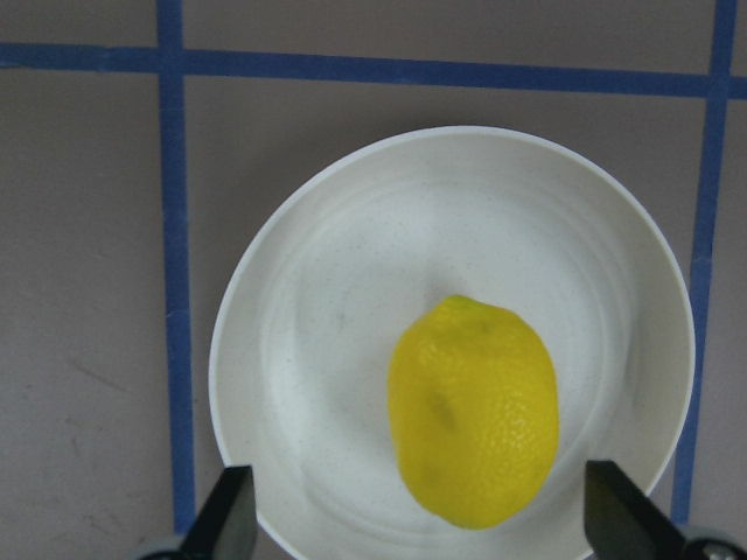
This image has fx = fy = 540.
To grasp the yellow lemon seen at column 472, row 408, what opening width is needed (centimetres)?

About 6.0 cm across.

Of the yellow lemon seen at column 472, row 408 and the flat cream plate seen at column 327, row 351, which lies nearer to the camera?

The yellow lemon is the nearer one.

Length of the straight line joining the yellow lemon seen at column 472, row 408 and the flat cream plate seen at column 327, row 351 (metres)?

I'd say 0.077 m.

